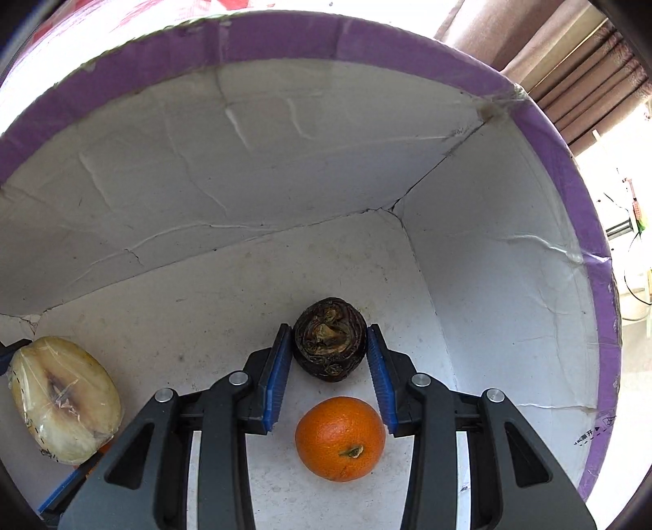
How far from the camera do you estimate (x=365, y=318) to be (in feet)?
0.444

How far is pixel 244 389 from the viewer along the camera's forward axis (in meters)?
0.071

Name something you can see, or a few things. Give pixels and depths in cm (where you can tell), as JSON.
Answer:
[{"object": "box", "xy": [549, 162]}, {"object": "floor", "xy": [272, 462], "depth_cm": 10.4}]

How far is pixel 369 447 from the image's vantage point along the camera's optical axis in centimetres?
8.5

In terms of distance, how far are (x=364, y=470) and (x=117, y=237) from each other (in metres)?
0.143

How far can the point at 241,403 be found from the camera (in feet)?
0.224

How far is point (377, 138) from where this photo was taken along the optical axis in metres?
0.079

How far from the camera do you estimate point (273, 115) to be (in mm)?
57

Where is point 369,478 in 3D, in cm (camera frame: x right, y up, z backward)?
(2.5, -12.6, -11.2)

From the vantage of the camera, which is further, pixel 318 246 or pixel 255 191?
pixel 318 246

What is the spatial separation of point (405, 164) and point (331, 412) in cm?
11.2

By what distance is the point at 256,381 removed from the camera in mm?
79

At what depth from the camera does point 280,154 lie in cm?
7.5

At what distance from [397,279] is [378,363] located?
0.212 ft

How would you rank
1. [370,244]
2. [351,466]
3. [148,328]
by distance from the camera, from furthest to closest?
1. [370,244]
2. [148,328]
3. [351,466]

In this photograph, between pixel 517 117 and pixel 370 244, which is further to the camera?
pixel 370 244

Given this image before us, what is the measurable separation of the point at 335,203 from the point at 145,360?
13.1 cm

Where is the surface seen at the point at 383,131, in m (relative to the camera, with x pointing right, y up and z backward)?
(0.019, 0.047, -0.075)
